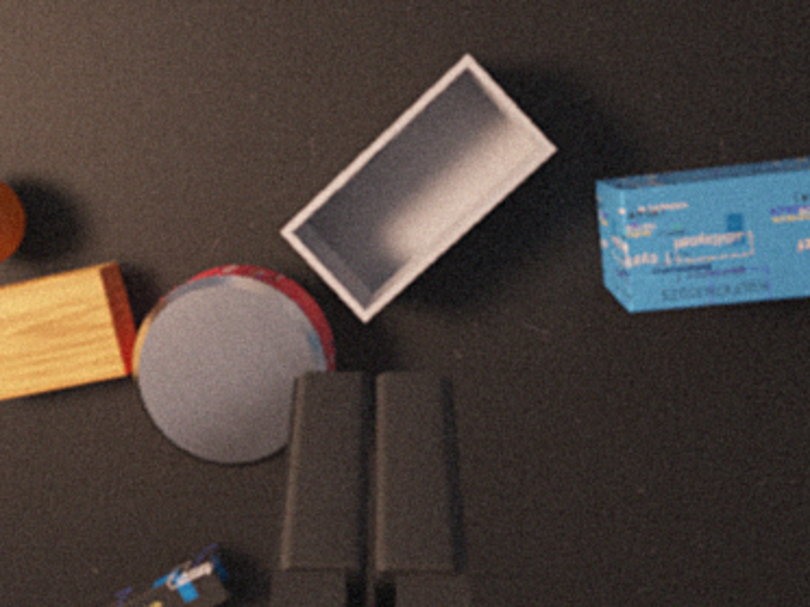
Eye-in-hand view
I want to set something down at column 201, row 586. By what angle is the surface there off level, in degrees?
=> 0
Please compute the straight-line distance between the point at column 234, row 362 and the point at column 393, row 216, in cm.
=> 9.3
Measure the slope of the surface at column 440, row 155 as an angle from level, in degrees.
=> 0
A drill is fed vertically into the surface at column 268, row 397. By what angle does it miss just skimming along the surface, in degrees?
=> 90
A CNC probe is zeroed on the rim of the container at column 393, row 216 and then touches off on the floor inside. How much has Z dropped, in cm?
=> 3.7
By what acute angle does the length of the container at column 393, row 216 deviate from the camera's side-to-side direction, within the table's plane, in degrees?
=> 43
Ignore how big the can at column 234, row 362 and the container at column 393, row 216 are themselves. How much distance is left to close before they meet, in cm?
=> 1.9
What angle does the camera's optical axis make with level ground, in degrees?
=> 78
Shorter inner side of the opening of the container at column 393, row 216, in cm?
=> 4.4
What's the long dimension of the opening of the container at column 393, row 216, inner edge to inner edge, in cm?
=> 9.6
